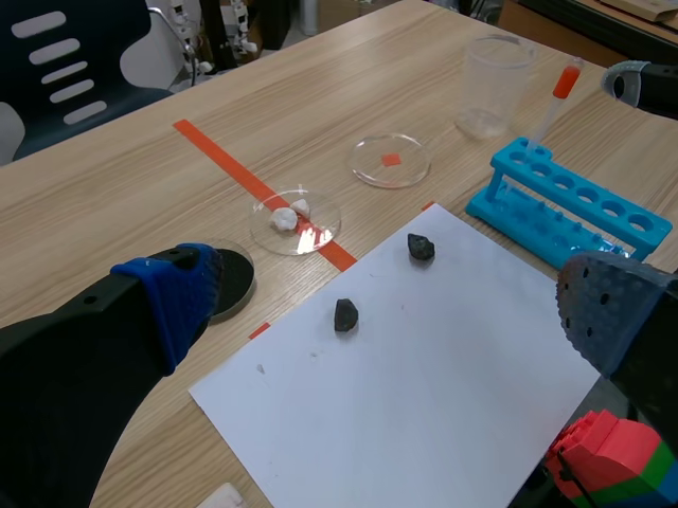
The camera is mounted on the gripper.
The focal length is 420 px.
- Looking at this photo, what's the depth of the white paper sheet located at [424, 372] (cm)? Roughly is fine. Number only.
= 33
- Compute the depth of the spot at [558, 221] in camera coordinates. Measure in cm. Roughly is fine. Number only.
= 41
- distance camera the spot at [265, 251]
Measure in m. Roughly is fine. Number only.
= 0.40
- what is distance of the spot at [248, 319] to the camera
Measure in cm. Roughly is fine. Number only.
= 35
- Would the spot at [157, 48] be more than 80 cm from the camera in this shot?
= Yes.
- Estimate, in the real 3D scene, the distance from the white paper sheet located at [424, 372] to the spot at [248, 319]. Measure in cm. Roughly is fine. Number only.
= 15
